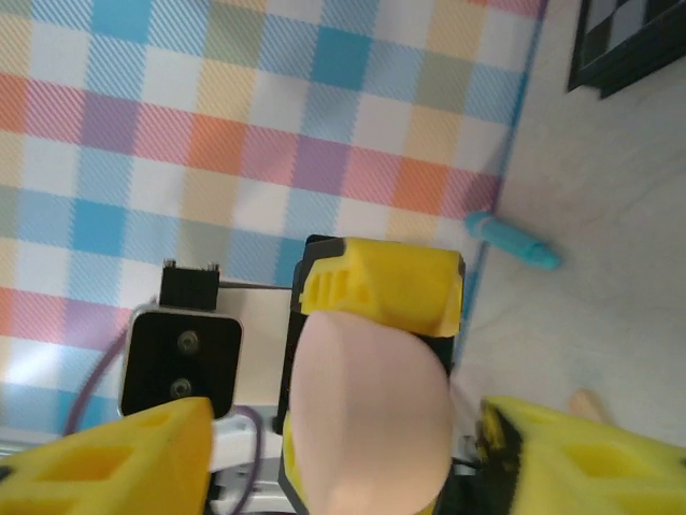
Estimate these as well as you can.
<question>In this picture, how far from the camera is the case at column 370, row 420, in cm? Just the number.</question>
<answer>7.5</answer>
<question>How far is the spot at pixel column 514, row 158 from where the picture was taken, in cm? Just the number.</question>
<answer>65.7</answer>
<question>which one is more distant the spot at pixel column 601, row 433 or the spot at pixel column 330, row 147</question>
<answer>spot at pixel column 330, row 147</answer>
